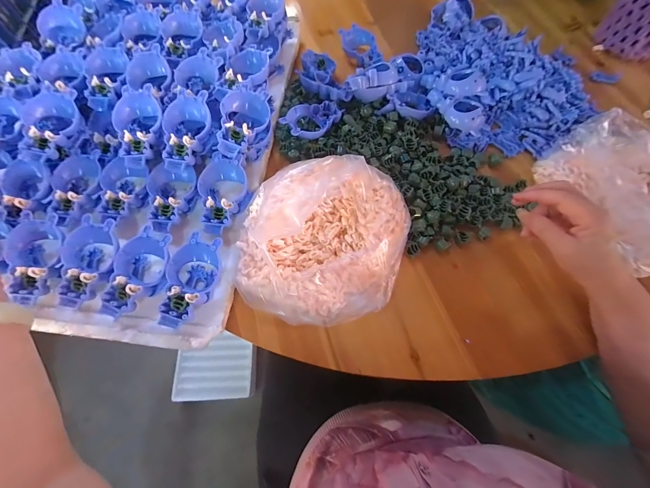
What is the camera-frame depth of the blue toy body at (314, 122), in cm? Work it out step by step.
Opposite edges: (278, 120), (339, 119)
Physical size across the view: about 9.1 cm
Size in pixels = sqrt((339 - 278)^2 + (120 - 119)^2) = 61 px
Focal length: about 290 px
Depth = focal length * physical size / size in pixels = 290 * 9.1 / 61 = 43.3 cm
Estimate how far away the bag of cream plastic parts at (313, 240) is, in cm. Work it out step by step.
Opposite edges: (237, 240), (407, 240)
Physical size across the view: about 21.2 cm
Size in pixels = 407 - 237 = 170 px
Depth = focal length * physical size / size in pixels = 290 * 21.2 / 170 = 36.2 cm
